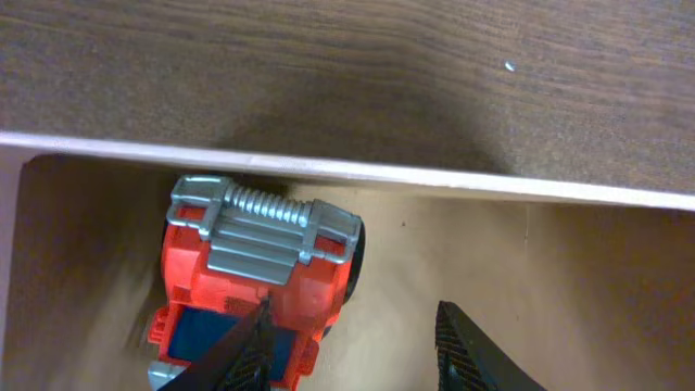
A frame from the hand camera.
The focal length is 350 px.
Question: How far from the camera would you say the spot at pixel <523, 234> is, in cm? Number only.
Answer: 19

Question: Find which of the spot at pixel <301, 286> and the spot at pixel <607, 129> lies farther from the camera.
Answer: spot at pixel <607, 129>

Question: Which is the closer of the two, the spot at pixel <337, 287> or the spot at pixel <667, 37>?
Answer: spot at pixel <337, 287>

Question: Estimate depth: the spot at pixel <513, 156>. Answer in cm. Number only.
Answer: 19

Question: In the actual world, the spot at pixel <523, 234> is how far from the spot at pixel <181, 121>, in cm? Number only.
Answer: 19

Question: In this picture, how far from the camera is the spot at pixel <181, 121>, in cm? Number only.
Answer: 18

